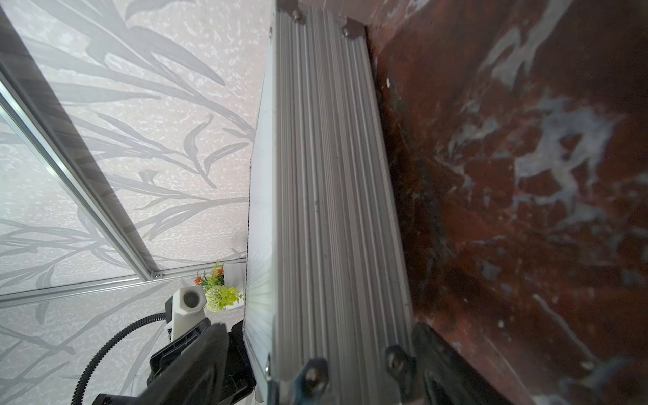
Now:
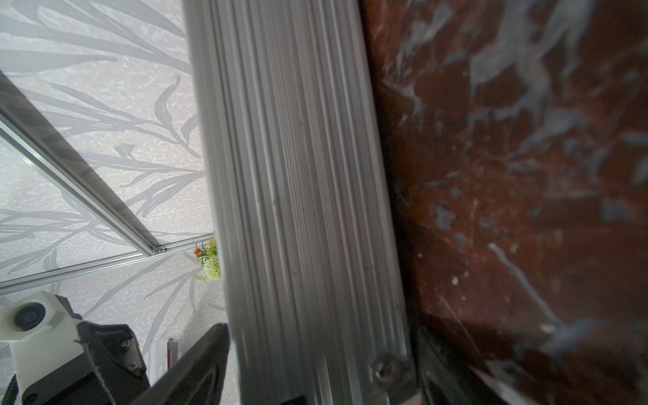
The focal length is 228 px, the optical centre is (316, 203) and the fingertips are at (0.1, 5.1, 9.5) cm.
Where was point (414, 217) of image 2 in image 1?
[460, 267]
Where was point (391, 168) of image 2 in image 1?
[437, 224]
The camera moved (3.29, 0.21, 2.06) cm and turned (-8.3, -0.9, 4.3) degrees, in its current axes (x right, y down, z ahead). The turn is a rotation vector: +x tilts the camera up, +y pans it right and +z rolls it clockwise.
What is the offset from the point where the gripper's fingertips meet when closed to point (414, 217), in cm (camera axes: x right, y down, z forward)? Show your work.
In image 1: (460, 267)
Lens distortion: small
With the camera's turn undone = (460, 267) rotated by (8.3, 0.9, -4.3) degrees = (464, 222)
Shift in x = 464 - 414 = 50 px
Pixels from centre = 464 - 316 = 148 px
Depth = (focal length · move right - pixels from centre · move ahead) / shift = (228 · 3.29 - 148 · 2.06) / 50 = (750.12 - 304.88) / 50 = 445.24 / 50 = 8.9 cm
Right of the camera = (x - centre x) · depth / focal length = (414 - 316) · 8.9 / 228 = 3.8 cm
Down from the camera = (y - centre y) · depth / focal length = (217 - 203) · 8.9 / 228 = 0.5 cm
Offset = (right, down, depth) - fingertips = (3.8, 0.5, 8.9) - (0.1, 5.1, 9.5) = (3.7, -4.6, -0.6) cm
Between the fingers? no
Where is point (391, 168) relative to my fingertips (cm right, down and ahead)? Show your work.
In image 1: (437, 224)
Lens distortion: small
With the camera's turn undone = (437, 224) rotated by (8.3, 0.9, -4.3) degrees = (442, 182)
Shift in x = 442 - 391 = 51 px
Pixels from centre = 442 - 316 = 126 px
Depth = (focal length · move right - pixels from centre · move ahead) / shift = (228 · 3.29 - 126 · 2.06) / 51 = (750.12 - 259.56) / 51 = 490.56 / 51 = 9.6 cm
Right of the camera = (x - centre x) · depth / focal length = (391 - 316) · 9.6 / 228 = 3.2 cm
Down from the camera = (y - centre y) · depth / focal length = (168 - 203) · 9.6 / 228 = -1.5 cm
Offset = (right, down, depth) - fingertips = (3.2, -1.5, 9.6) - (0.1, 5.1, 9.5) = (3.1, -6.6, 0.1) cm
Between the fingers? no
